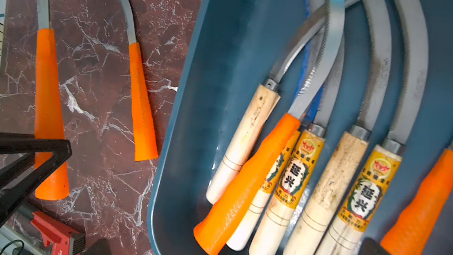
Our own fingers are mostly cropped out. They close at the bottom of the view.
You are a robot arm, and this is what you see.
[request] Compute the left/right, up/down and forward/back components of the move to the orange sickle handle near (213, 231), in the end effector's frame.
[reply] 2.0 centimetres to the left / 11.2 centimetres down / 9.9 centimetres forward
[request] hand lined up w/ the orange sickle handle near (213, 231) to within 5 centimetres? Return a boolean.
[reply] false
